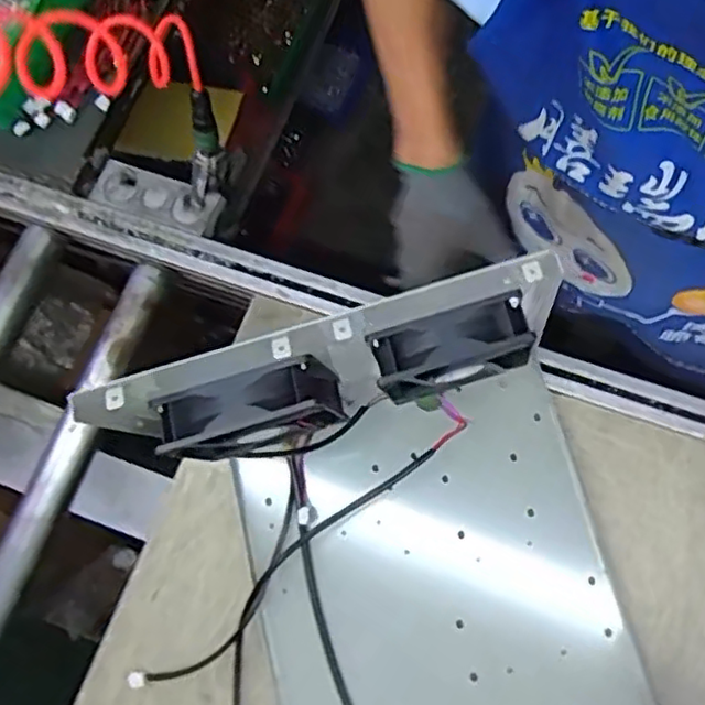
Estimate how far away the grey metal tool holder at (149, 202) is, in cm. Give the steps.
Edges: (97, 179), (219, 217)
Physical size ≈ 15.0 cm
Size in the image = sqrt((219 - 97)^2 + (217 - 179)^2) = 128 px
Focal length ≈ 700 px
Depth = focal length * physical size / size in the image = 700 * 15.0 / 128 = 82.0 cm
